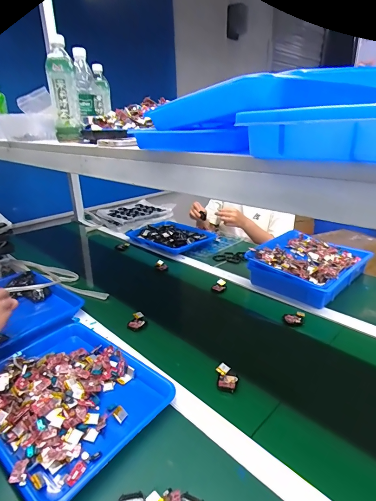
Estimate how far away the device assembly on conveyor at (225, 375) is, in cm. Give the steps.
Endpoints: (224, 362), (224, 391)
Actual size ~ 5.5 cm
Size in pixels = 391 - 362 = 29 px
Focal length ~ 310 px
Depth = focal length * actual size / size in pixels = 310 * 5.5 / 29 = 58.8 cm
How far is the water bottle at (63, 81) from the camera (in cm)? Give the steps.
Endpoints: (54, 35), (71, 142)
Actual size ~ 23.9 cm
Size in pixels = sqrt((71 - 54)**2 + (142 - 35)**2) = 108 px
Depth = focal length * actual size / size in pixels = 310 * 23.9 / 108 = 68.6 cm
